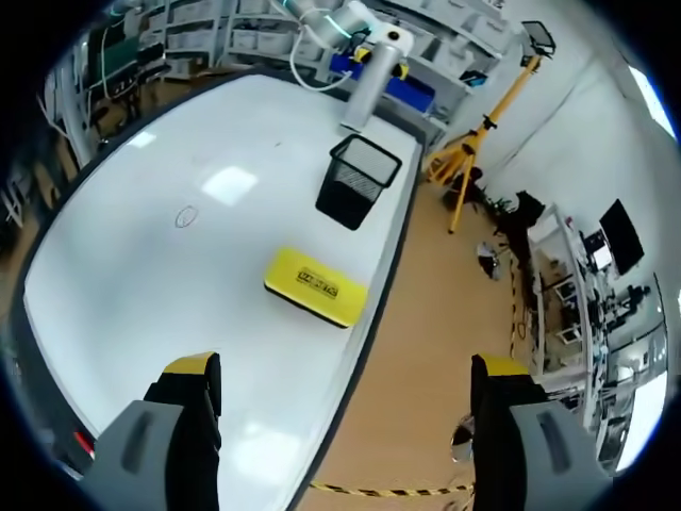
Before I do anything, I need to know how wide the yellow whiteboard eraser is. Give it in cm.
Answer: 5.1
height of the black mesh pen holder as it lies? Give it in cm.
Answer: 9.5
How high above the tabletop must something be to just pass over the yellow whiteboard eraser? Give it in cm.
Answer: 2.8
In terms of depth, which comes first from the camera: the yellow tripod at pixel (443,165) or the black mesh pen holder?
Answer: black mesh pen holder
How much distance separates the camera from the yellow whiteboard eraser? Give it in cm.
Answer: 23.0
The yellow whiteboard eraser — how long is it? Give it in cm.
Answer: 11.0
